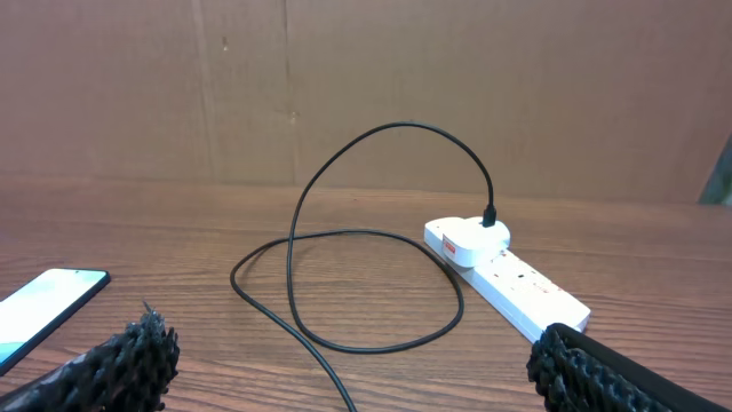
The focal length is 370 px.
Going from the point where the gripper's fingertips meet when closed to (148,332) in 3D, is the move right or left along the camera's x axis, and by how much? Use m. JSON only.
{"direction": "left", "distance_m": 0.048}

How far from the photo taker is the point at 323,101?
0.578 metres

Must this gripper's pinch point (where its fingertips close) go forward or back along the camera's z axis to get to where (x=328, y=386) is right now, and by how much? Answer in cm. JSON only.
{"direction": "forward", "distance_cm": 19.3}

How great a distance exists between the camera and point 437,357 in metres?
0.313

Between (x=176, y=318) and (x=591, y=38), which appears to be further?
(x=591, y=38)

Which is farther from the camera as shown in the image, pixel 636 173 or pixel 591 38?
pixel 636 173

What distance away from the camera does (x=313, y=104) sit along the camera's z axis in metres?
0.581

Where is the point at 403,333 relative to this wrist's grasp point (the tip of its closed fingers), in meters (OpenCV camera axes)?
(0.037, 0.083, 0.242)

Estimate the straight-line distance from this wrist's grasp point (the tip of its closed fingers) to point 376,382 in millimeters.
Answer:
223

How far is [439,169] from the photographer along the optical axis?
608mm

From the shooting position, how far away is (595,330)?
1.114 ft

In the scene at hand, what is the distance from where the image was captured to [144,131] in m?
0.629

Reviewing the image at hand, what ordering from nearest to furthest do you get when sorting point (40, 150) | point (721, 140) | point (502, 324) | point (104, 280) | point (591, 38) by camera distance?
point (502, 324)
point (104, 280)
point (591, 38)
point (721, 140)
point (40, 150)

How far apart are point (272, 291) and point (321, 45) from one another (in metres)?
0.361

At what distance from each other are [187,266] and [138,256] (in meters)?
0.069

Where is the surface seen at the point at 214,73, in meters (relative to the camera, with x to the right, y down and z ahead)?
(-0.232, -0.204, 0.577)

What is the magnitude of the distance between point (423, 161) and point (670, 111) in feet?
1.184

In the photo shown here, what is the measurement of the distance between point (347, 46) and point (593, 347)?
0.537 metres

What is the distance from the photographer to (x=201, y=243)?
474 millimetres

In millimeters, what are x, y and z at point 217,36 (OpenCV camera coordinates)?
(-217, -252, 552)

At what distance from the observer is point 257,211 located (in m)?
0.555

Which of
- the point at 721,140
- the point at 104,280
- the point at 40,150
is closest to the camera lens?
the point at 104,280

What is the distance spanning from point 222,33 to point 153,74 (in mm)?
137

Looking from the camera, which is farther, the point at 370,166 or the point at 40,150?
the point at 40,150

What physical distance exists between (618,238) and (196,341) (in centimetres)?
51.8

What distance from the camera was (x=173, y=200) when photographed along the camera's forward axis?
1.927 feet

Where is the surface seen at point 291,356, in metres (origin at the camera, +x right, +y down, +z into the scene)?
(-0.061, 0.129, 0.314)
